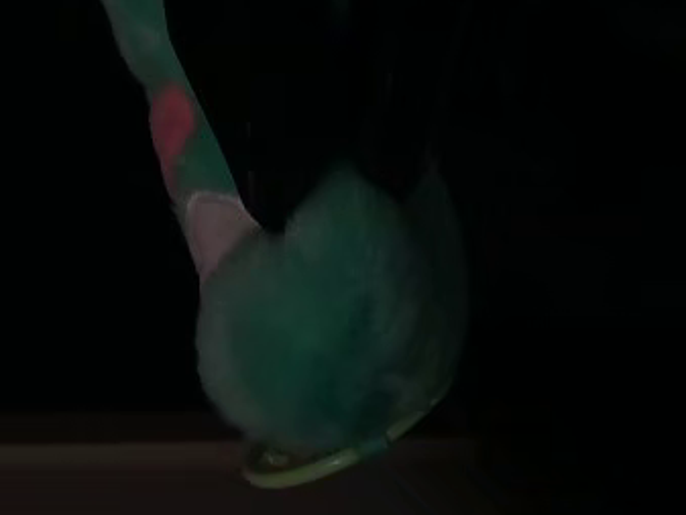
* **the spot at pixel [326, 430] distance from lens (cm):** 9
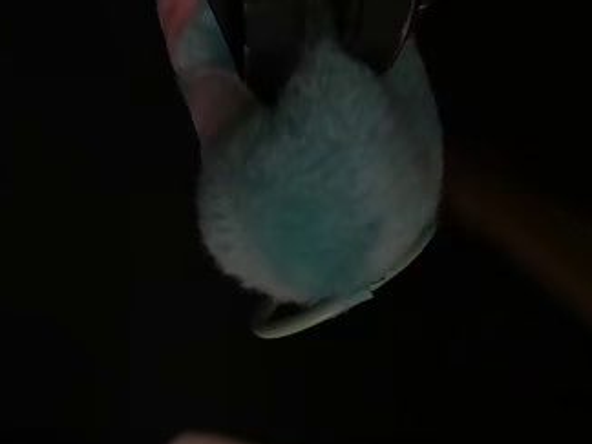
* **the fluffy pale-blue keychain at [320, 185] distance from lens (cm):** 9
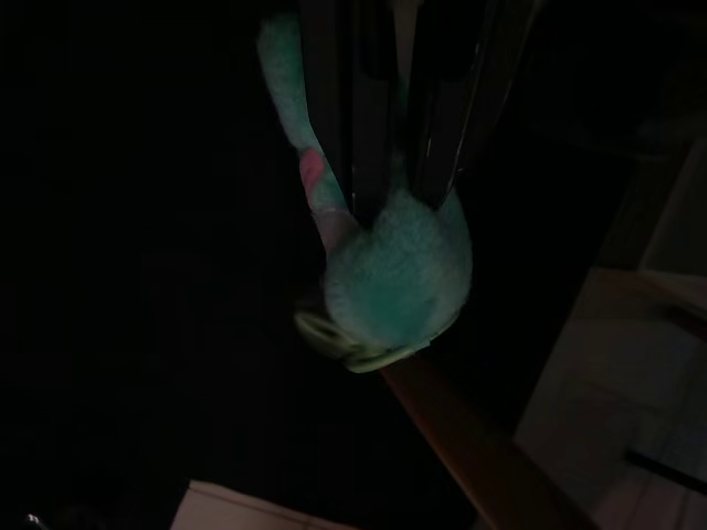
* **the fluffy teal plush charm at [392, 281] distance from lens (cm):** 9
